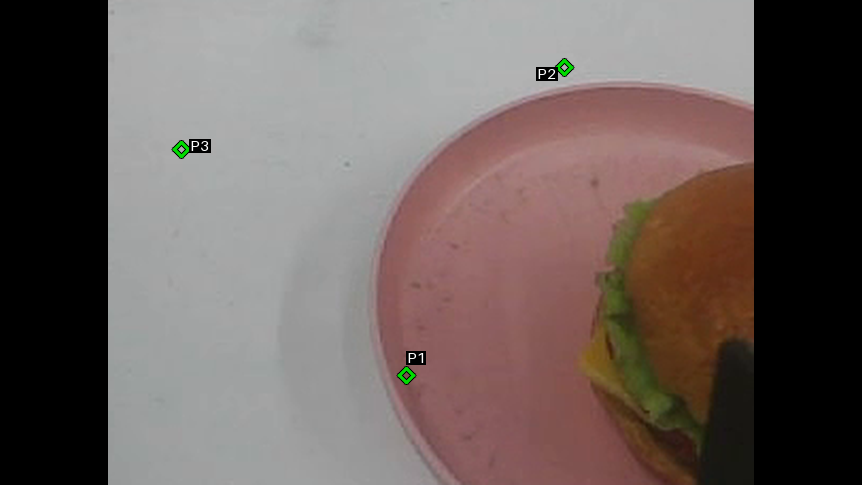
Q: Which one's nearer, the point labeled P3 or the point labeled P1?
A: the point labeled P1
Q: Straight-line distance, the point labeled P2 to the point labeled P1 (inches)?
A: 7.1 in
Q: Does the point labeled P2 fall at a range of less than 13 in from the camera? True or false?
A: false
